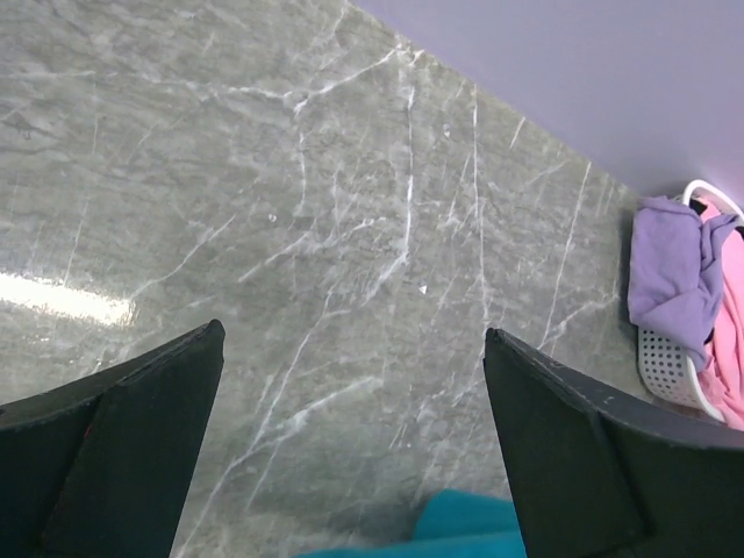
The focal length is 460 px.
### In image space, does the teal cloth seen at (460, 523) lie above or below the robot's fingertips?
Below.

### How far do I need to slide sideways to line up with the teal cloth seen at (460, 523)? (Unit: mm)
85mm to the right.

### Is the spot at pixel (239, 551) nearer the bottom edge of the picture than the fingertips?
Yes.

